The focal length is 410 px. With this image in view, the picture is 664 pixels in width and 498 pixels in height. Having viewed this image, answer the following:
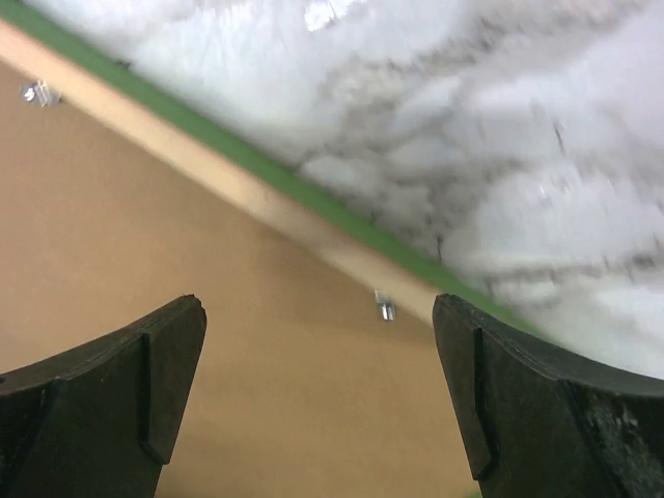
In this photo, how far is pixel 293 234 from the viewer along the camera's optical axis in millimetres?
171

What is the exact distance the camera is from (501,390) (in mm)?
92

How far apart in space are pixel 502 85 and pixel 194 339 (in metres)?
0.135

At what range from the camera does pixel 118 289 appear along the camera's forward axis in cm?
23.0

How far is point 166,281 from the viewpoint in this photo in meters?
0.217

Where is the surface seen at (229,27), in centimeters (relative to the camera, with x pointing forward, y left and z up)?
(14.7, 3.8, 8.1)

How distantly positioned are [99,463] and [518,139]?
0.154 m

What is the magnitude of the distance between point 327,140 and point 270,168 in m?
0.026

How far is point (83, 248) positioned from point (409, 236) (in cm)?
17.6

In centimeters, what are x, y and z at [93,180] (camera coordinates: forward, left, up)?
(19.6, 11.7, 3.5)

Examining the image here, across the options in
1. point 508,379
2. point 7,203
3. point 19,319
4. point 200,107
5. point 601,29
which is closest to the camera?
point 508,379

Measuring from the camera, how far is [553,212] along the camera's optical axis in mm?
155

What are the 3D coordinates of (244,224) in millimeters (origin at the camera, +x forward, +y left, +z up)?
(187, 41, 12)

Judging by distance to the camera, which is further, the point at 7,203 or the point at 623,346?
the point at 7,203

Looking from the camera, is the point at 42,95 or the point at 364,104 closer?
the point at 364,104

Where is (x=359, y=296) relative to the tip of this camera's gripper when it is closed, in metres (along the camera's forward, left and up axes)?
(0.040, -0.017, -0.001)

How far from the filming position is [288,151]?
167 mm

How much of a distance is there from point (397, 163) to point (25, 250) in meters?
0.222

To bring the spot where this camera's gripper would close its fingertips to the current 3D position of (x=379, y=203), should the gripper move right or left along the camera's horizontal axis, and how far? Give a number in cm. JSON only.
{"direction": "right", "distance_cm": 2.4}

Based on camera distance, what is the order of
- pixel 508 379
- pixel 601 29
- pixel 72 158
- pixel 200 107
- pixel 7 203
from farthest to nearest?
pixel 7 203
pixel 72 158
pixel 200 107
pixel 601 29
pixel 508 379

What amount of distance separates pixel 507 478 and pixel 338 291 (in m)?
0.111

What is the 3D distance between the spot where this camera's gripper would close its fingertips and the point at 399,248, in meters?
0.047

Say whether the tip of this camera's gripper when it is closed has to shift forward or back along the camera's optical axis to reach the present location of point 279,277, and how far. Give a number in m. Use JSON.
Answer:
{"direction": "forward", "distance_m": 0.047}

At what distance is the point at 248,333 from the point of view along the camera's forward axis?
222mm

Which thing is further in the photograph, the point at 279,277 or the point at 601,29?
the point at 279,277

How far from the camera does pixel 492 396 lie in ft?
0.319

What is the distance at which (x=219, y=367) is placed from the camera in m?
0.243
